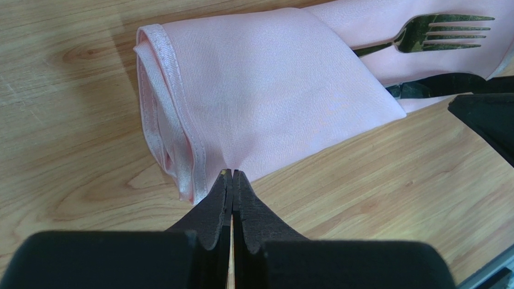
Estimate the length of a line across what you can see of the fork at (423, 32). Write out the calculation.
Real size: about 2.3 cm
Edge pixels: (422, 15), (425, 50)
Size in pixels = sqrt((425 - 422)^2 + (50 - 15)^2) = 35 px
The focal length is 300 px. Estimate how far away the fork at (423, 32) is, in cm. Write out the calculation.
Depth = focal length * real size / size in pixels = 300 * 2.3 / 35 = 19.7 cm
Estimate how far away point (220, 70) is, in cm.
13.6
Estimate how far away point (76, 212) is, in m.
0.150
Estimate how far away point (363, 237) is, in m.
0.276
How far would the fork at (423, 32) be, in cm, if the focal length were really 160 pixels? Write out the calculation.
Depth = focal length * real size / size in pixels = 160 * 2.3 / 35 = 10.5 cm
